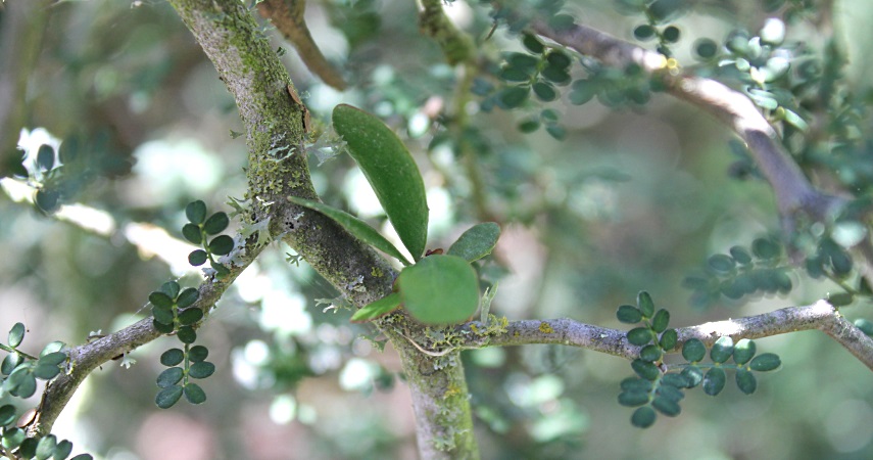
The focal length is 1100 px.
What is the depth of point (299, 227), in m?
0.298
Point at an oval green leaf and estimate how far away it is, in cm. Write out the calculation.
Position in the image: (388, 174)
Opposite edges: (343, 104), (423, 251)
Apparent size = sqrt((423 - 343)**2 + (251 - 104)**2) = 167 px
Actual size ~ 4.5 cm
Depth = focal length * actual size / apparent size = 1100 * 4.5 / 167 = 29.6 cm
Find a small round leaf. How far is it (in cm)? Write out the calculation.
Position in the image: (439, 289)
Opposite edges: (397, 286), (478, 292)
Apparent size = sqrt((478 - 397)**2 + (292 - 286)**2) = 81 px
Actual size ~ 2.0 cm
Depth = focal length * actual size / apparent size = 1100 * 2.0 / 81 = 27.2 cm
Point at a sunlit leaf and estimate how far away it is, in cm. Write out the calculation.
Position in the image: (354, 227)
Opposite edges: (289, 196), (410, 263)
Apparent size = sqrt((410 - 289)**2 + (263 - 196)**2) = 138 px
Actual size ~ 3.5 cm
Depth = focal length * actual size / apparent size = 1100 * 3.5 / 138 = 27.9 cm
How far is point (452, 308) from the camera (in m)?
0.260
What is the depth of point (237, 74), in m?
0.294
